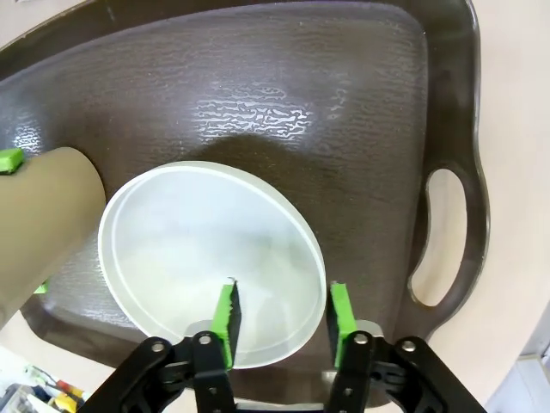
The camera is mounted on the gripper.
Question: More than 8 cm between the camera and the surface at <427, 274>?
Answer: yes

Question: Checking: how far is the dark tray at <250, 113> from my camera right now?
Answer: 15.4 cm

Question: Which is nearer to us in this shot, the surface at <418, 109> or the surface at <356, 216>?
Answer: the surface at <418, 109>

Question: Range to the surface at <148, 197>?
Answer: 14.3 cm

